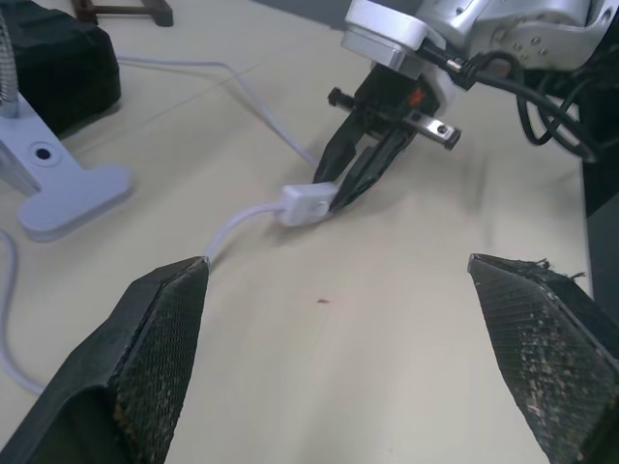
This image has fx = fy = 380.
From where the camera sits, does the surface at 335,342 lie nearer than the surface at 191,301?
Answer: no
Estimate depth: the surface at 134,113. No need to be exact. Say it as you would aloud.
Answer: thirty-three centimetres
Quick one: depth of the surface at 595,58? No need to be exact. Say it as you would aloud.
Answer: twenty-five centimetres
Tell me how far into the scene the surface at 69,234 sits, measured from the camera. No need to be exact. Say it as you would aloud.
Answer: twenty-three centimetres
